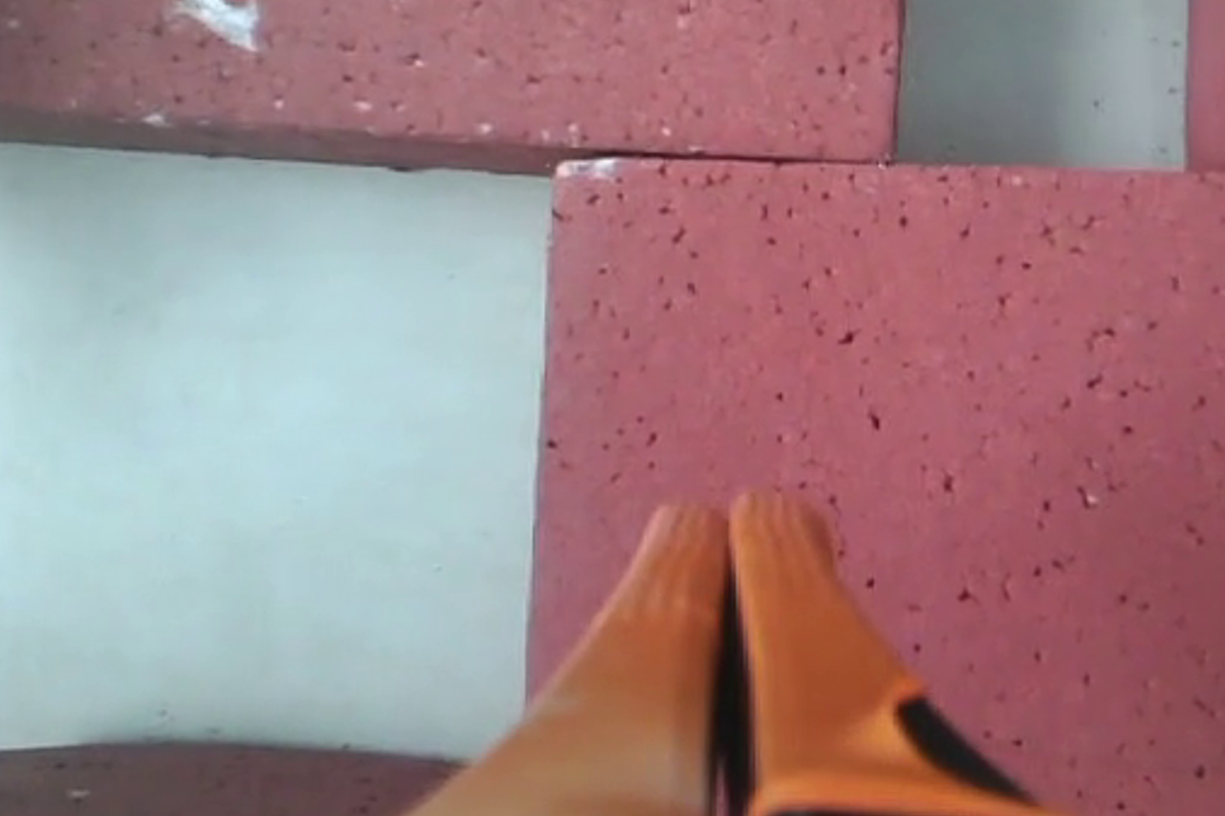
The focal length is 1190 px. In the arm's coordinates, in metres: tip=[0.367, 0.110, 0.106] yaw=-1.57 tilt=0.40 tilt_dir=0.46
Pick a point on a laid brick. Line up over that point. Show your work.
Laid brick: at (1156, 444)
Going straight down, the gripper lands at: (812, 466)
Error right in the picture ~ 0.054 m
Error up in the picture ~ 0.005 m
Picture right, in the arm's axes = (cos(yaw), sin(yaw)) = (cos(-1.57), sin(-1.57)) = (0.001, -1.000)
Picture up, in the arm's axes = (-sin(yaw), cos(yaw)) = (1.000, 0.001)
Move = error right * picture right + error up * picture up = 0.054 * (0.001, -1.000) + 0.005 * (1.000, 0.001) = (0.005, -0.054) m
Goal = tip + move = (0.367, 0.110) + (0.005, -0.054) = (0.372, 0.056) m
Distance to move = sqrt(0.005**2 + (-0.054)**2) = 0.054 m
Lined up to begin with (within 0.02 m)? 0.054 >= 0.02, so no
